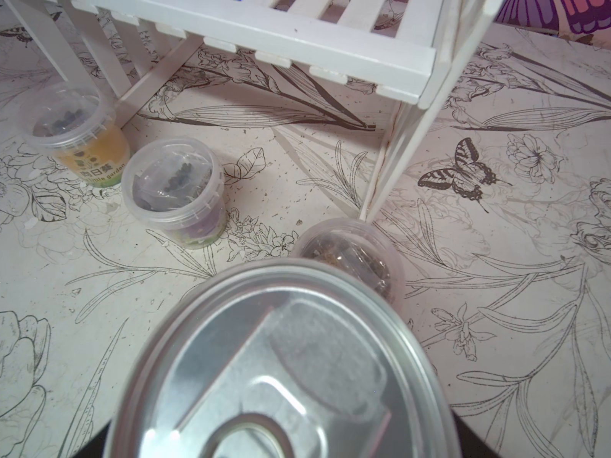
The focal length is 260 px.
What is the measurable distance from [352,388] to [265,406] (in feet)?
0.067

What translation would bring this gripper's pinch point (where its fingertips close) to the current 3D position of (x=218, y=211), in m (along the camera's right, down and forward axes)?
(-0.064, -0.063, 0.105)

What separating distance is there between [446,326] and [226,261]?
0.183 m

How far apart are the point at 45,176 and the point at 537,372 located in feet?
1.507

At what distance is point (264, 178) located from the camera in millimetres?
259

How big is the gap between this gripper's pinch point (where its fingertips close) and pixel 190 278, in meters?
0.147

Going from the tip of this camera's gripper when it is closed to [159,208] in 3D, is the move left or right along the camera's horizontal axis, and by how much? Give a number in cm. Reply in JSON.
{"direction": "left", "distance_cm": 9.5}

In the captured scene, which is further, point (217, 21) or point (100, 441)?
point (217, 21)

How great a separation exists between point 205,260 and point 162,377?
16.6cm

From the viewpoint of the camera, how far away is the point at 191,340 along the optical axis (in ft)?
0.212

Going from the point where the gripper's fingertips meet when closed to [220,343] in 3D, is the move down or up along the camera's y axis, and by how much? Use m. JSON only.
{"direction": "up", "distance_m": 0.022}

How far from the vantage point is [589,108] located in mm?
330

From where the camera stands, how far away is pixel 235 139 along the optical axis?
279 millimetres

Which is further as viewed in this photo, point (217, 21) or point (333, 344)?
point (217, 21)

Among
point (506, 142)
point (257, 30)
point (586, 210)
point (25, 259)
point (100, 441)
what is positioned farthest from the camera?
point (506, 142)

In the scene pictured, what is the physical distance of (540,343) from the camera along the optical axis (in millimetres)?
209

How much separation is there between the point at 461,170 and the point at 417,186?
0.053 meters

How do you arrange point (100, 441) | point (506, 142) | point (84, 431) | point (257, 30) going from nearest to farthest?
point (100, 441) → point (257, 30) → point (84, 431) → point (506, 142)

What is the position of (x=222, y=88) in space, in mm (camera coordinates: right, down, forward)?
(-106, -165, 314)

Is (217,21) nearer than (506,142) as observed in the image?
Yes

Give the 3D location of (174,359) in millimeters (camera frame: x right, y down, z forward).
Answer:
(-33, 30, 63)

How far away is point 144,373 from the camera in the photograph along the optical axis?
0.061 meters

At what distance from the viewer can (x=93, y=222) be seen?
0.226 metres

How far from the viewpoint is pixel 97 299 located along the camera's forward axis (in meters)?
0.198

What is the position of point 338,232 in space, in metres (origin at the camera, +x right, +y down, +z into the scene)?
(0.020, 0.002, 0.170)

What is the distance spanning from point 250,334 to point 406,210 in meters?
0.220

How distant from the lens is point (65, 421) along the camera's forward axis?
0.164 m
